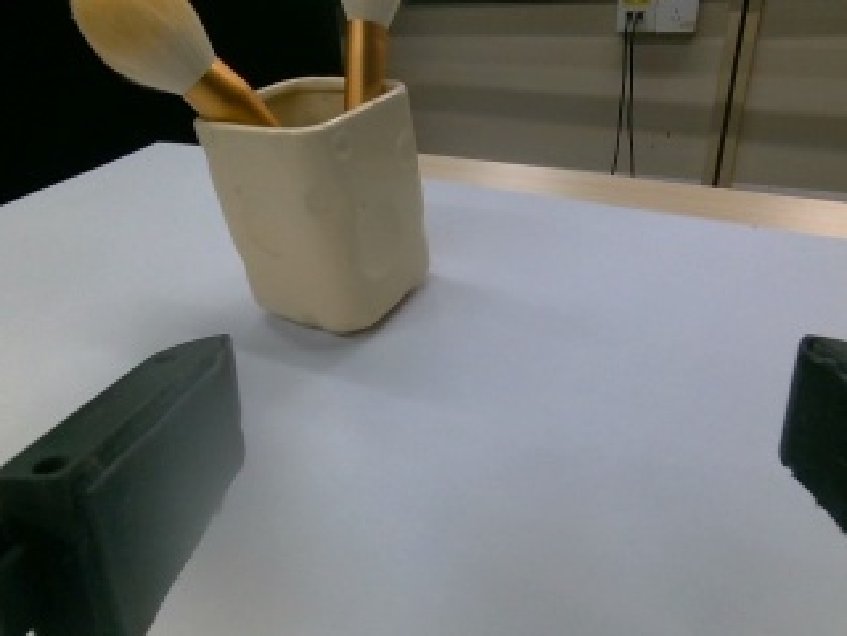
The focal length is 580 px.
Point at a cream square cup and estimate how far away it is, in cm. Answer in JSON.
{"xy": [318, 178], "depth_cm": 24.3}
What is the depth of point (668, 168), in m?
1.433
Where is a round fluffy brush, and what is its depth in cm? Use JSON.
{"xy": [146, 35], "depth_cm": 22.9}
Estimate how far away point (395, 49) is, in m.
1.566
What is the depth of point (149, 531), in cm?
6.6
